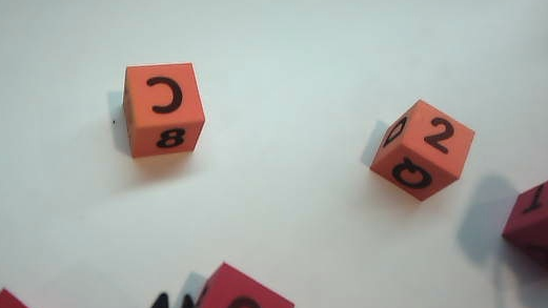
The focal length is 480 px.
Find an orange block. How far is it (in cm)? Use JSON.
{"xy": [423, 151], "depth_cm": 36.8}
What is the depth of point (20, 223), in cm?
33.0
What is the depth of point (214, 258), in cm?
34.7
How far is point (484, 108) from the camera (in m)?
0.47
